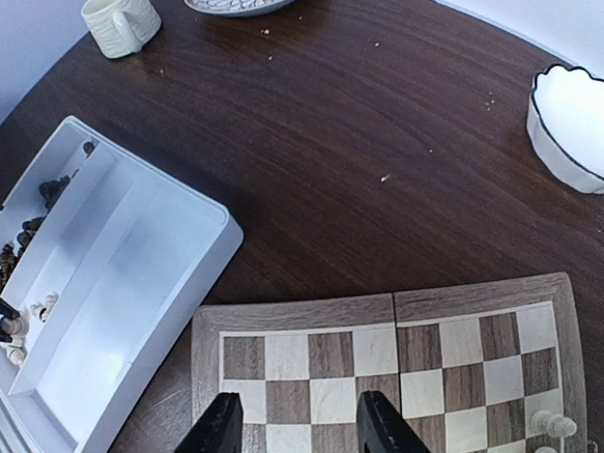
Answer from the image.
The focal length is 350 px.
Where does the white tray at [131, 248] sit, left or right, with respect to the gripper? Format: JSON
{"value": "left"}

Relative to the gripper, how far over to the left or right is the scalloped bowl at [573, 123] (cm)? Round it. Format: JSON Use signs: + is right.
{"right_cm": 28}

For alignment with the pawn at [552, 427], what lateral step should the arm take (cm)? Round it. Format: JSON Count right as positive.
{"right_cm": 16}

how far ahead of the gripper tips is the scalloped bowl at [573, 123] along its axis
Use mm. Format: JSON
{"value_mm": 228}

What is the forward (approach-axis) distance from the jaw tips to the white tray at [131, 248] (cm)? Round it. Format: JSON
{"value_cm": 20}

